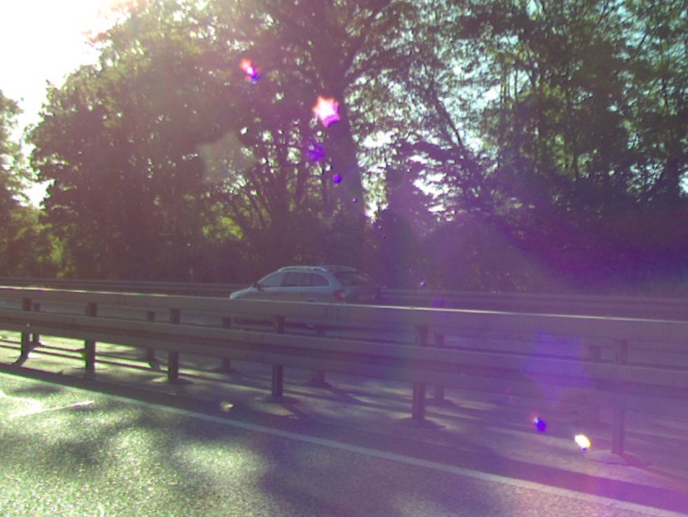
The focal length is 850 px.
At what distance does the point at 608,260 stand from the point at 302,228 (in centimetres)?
1322

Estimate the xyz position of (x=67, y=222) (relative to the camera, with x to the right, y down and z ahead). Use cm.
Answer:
(-1454, -189, 4602)

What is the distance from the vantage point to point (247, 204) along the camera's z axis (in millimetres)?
41939

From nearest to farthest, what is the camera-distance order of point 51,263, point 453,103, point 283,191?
point 453,103 → point 283,191 → point 51,263

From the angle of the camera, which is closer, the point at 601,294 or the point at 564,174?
the point at 601,294

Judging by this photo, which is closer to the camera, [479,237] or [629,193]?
[629,193]

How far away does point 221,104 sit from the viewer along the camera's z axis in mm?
33830

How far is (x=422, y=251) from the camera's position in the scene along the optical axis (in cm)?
3006

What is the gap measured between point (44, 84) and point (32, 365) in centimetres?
3965

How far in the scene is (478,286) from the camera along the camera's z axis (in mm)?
27601

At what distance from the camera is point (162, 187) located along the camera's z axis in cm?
4150

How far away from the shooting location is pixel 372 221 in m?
33.1

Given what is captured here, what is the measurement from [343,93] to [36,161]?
28.3 m

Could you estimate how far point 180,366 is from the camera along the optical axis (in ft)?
42.5

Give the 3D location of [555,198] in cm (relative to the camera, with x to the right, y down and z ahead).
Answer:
(666, -185, 2643)

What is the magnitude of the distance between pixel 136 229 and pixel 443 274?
60.2ft

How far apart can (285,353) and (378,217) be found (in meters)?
22.3

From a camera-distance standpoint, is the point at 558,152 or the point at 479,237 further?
the point at 479,237

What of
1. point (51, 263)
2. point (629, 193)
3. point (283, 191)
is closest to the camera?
point (629, 193)

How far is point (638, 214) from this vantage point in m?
23.2

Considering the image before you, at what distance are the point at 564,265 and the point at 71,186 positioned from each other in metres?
27.8

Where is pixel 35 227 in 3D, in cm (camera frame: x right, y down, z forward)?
(-1800, -178, 5108)

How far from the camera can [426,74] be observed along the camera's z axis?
1289 inches
